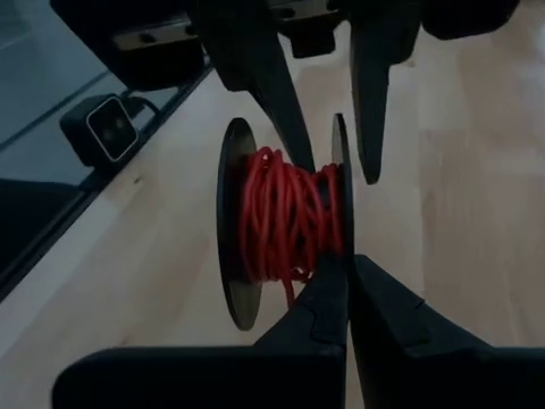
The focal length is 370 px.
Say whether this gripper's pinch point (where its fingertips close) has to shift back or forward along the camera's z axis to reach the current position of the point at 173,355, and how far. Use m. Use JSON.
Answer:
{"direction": "back", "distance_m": 0.071}

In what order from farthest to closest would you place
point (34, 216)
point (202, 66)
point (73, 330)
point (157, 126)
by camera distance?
point (157, 126)
point (34, 216)
point (73, 330)
point (202, 66)

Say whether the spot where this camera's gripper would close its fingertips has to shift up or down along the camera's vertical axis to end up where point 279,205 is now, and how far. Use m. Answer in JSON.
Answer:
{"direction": "up", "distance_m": 0.019}

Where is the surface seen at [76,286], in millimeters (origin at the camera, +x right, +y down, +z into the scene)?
(-118, 50, 236)

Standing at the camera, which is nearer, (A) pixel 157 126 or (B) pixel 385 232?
(B) pixel 385 232

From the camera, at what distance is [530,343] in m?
0.152

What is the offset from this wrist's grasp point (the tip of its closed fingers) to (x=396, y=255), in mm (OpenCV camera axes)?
(49, 9, 98)

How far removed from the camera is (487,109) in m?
0.298

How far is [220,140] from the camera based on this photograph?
1.108 ft

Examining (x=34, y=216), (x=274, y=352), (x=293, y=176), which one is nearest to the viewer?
(x=274, y=352)

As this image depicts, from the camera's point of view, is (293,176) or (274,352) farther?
(293,176)

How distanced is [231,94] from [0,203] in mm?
226

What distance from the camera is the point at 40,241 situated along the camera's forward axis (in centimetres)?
27.6

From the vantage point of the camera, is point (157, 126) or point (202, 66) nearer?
point (202, 66)

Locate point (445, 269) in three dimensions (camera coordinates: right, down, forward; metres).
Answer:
(0.094, 0.035, 0.190)

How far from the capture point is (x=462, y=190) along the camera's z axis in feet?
0.764

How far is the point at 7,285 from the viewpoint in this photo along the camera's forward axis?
0.249 meters

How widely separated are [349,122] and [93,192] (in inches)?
8.60

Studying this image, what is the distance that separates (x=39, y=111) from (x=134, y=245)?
8.467ft

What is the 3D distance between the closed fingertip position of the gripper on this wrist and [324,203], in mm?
21

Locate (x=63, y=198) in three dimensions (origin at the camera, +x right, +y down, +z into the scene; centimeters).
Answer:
(-16.4, -0.5, 31.0)

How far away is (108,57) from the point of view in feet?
0.522

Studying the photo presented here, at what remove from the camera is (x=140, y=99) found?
1.216 feet

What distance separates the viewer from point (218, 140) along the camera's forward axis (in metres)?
0.338

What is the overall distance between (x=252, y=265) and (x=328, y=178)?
0.116 ft

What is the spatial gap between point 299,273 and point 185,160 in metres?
0.231

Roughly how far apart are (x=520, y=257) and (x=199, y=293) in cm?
17.9
